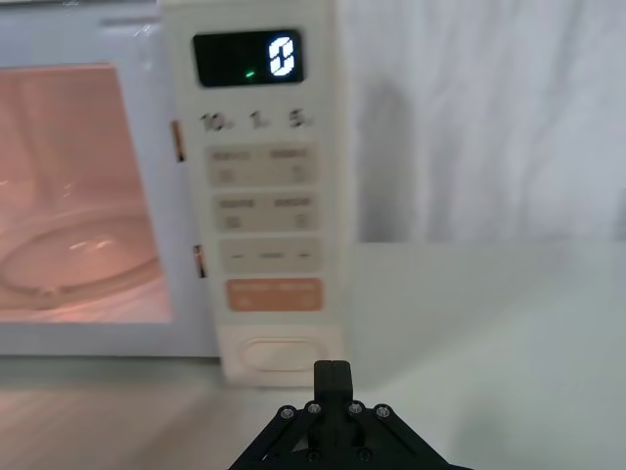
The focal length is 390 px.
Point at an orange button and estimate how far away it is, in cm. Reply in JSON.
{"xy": [274, 295], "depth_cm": 23.4}
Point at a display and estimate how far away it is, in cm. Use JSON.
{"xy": [246, 58], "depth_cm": 18.0}
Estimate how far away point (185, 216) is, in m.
0.217
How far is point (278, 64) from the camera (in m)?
0.180
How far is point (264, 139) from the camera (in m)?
0.195
